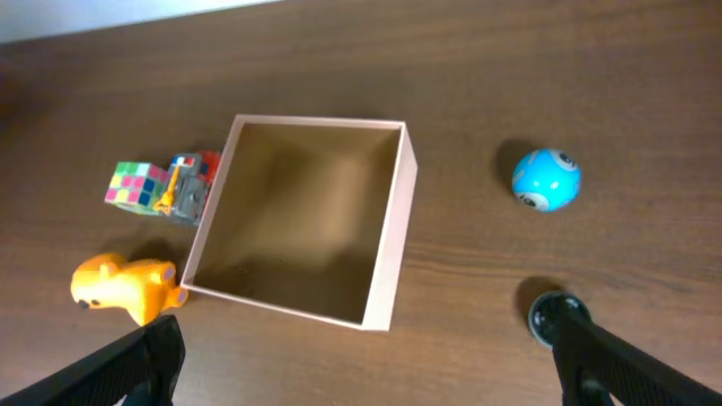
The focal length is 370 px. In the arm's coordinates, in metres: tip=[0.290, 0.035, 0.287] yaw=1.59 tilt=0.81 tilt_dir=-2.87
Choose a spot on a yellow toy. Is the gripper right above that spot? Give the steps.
Yellow toy: pixel (114, 282)
Where the gripper would land: (433, 337)
Gap right in the image ≈ -0.352 m
Gap up in the image ≈ 0.055 m
Image right, in the arm's axes = (cos(yaw), sin(yaw)) = (cos(1.59), sin(1.59)) = (-0.019, 1.000)
Image up, in the arm's axes = (-sin(yaw), cos(yaw)) = (-1.000, -0.019)
Move = gap right × image right + gap up × image up = -0.352 × (-0.019, 1.000) + 0.055 × (-1.000, -0.019) = (-0.048, -0.353) m
Target = tip + move = (0.290, 0.035) + (-0.048, -0.353) = (0.242, -0.318) m
Length of the move = √((-0.048)² + (-0.353)²) = 0.356 m
Lined up (within 0.02 m)? 0.356 ≥ 0.02, so no
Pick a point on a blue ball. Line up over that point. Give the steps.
Blue ball: pixel (547, 173)
Where the gripper would land: (433, 337)
Gap right in the image ≈ 0.116 m
Gap up in the image ≈ 0.142 m
Image right, in the arm's axes = (cos(yaw), sin(yaw)) = (cos(1.59), sin(1.59)) = (-0.019, 1.000)
Image up, in the arm's axes = (-sin(yaw), cos(yaw)) = (-1.000, -0.019)
Move = gap right × image right + gap up × image up = 0.116 × (-0.019, 1.000) + 0.142 × (-1.000, -0.019) = (-0.144, 0.113) m
Target = tip + move = (0.290, 0.035) + (-0.144, 0.113) = (0.146, 0.148) m
Length of the move = √((-0.144)² + 0.113²) = 0.183 m
Lined up before moving (within 0.02 m)? 0.183 ≥ 0.02, so no
